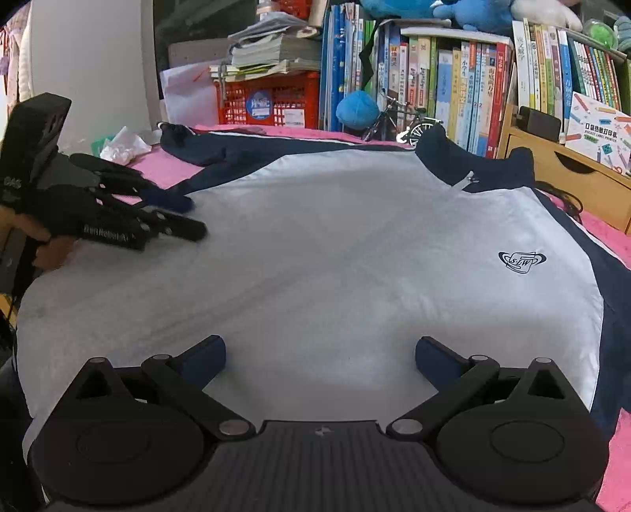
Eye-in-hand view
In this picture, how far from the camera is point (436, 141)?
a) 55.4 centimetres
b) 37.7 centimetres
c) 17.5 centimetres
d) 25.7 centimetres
b)
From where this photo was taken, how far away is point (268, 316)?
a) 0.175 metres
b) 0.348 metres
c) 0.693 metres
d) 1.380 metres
a)
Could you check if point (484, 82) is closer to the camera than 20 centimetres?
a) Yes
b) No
b)
